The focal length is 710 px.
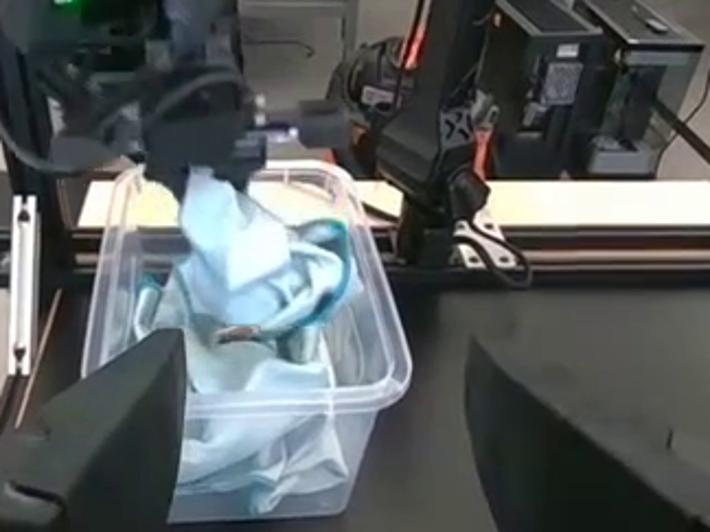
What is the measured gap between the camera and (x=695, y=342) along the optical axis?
2.213 ft

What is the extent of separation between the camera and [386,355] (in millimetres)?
415

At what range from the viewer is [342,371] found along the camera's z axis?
46.8 centimetres

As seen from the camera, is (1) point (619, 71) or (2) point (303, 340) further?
(1) point (619, 71)

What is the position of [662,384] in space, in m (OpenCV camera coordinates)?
(0.253, 0.098, 0.630)

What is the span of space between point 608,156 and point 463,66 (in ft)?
6.401

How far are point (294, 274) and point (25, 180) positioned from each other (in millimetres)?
294

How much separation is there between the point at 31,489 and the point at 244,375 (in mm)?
366

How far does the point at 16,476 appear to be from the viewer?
0.058m

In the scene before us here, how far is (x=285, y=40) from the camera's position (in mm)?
3289

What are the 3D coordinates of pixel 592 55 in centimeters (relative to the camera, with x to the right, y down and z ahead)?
(70.0, -63.1, 218.7)

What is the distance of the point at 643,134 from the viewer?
240.2 cm

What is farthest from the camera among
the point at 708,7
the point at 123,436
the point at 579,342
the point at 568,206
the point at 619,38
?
the point at 708,7

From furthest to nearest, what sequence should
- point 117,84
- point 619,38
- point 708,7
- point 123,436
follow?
point 708,7, point 619,38, point 117,84, point 123,436

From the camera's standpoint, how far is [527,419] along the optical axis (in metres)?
0.089

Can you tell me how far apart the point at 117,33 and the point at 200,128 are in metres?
0.065

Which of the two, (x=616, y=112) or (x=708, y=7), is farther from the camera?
(x=708, y=7)

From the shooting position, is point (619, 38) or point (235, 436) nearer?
point (235, 436)

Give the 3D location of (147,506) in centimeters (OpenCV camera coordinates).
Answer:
(-2.4, 2.8, 8.0)

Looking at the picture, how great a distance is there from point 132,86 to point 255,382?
180 millimetres

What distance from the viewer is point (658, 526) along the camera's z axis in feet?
0.222

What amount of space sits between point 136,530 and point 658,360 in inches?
25.40

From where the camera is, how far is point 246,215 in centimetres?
41.5
